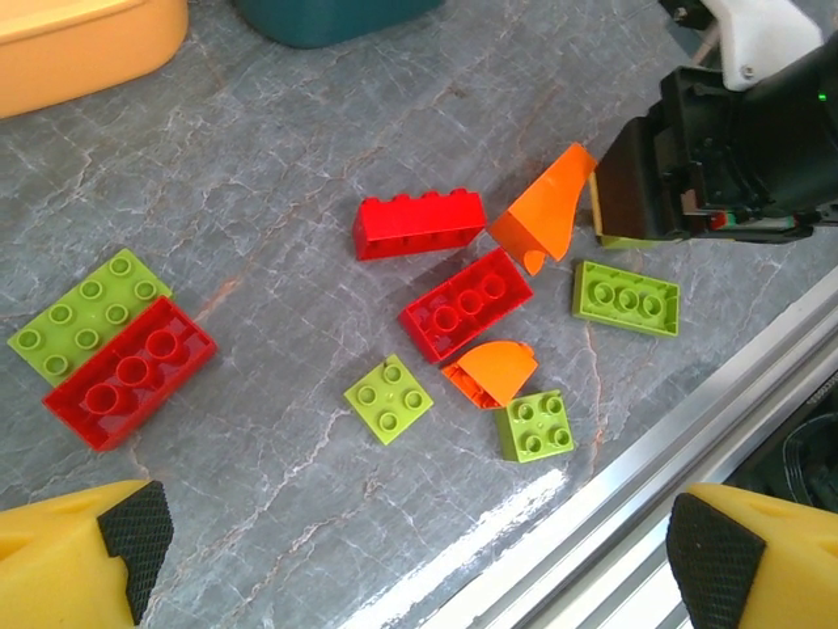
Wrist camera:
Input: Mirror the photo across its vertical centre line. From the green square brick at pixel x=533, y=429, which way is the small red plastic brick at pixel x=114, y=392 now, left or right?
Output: right
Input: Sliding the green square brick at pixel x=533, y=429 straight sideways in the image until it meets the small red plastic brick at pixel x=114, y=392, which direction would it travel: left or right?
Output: left
